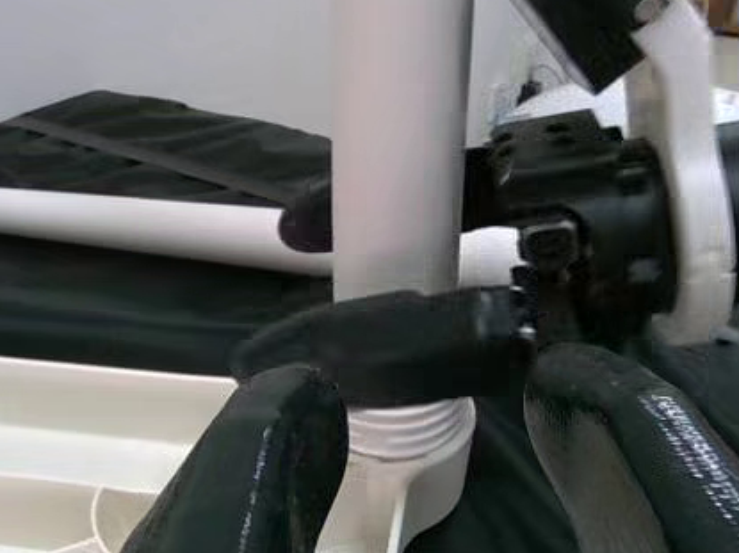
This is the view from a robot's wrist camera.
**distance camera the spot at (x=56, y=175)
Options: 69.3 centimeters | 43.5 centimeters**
43.5 centimeters

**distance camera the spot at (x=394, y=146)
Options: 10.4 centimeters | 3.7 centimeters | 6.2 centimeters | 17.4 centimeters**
17.4 centimeters

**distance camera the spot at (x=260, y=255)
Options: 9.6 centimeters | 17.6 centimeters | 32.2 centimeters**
32.2 centimeters

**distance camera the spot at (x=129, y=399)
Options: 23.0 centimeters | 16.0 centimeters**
23.0 centimeters

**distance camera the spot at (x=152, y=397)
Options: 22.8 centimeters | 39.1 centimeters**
22.8 centimeters

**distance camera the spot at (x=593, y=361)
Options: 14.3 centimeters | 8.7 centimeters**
8.7 centimeters

